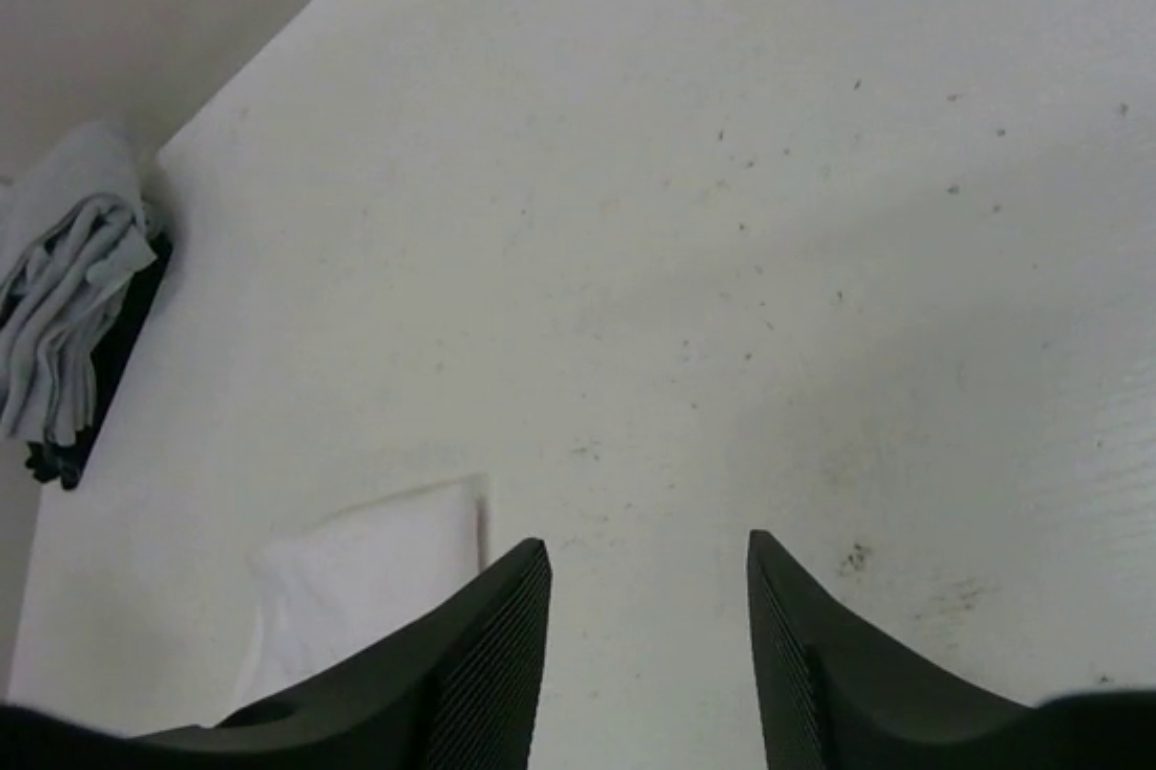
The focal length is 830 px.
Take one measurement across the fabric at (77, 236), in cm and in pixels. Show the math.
Actual span ~ 23.7 cm
Edges: (77, 128), (77, 436)
Span in the image = 436 - 128 = 308 px
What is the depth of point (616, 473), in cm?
29.2
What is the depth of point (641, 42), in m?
0.332
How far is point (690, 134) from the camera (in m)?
0.304
